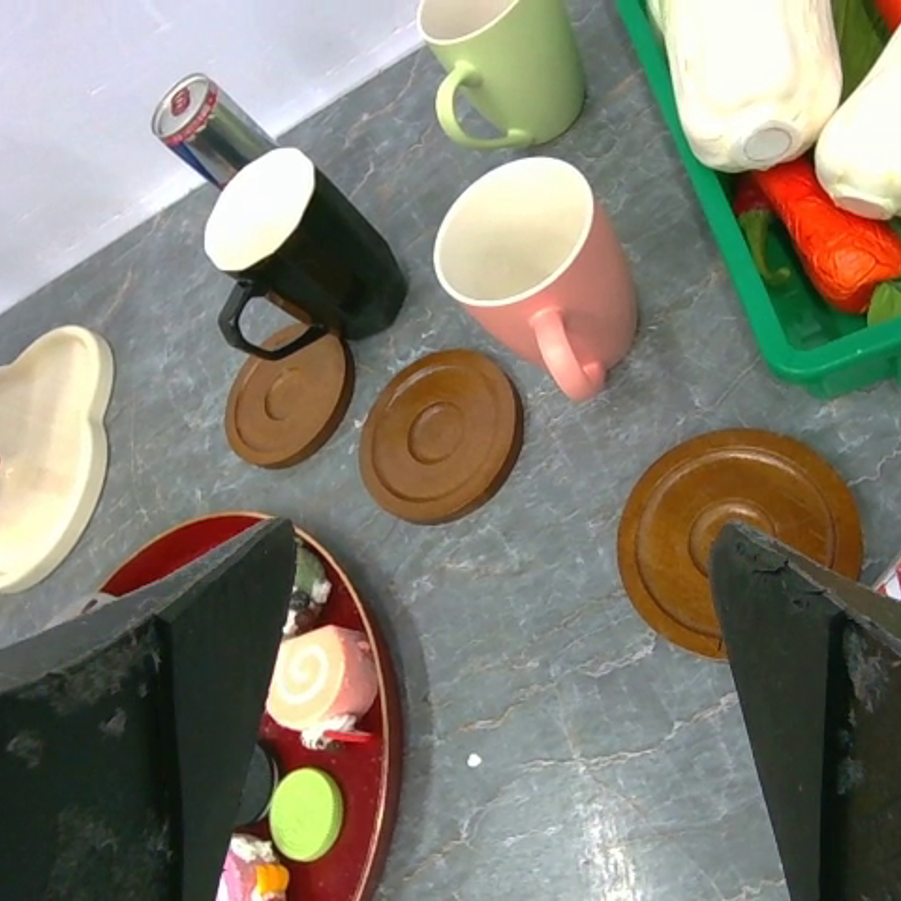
Can you tell me the distance from the gripper's fingers to the red tray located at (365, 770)?
1. 18.0 inches
2. 7.1 inches
3. 11.3 inches
3
Does the direction the gripper faces take it within 2 inches of the pink mug?
1. Yes
2. No
2
Quick check: fingertips to the brown coaster located at (757, 477), along the approach axis, how far?
1. 8.5 inches
2. 2.8 inches
3. 1.6 inches
4. 4.9 inches
4
For alignment with the brown coaster located at (757, 477), would you move the gripper left or right?
1. left
2. right
2
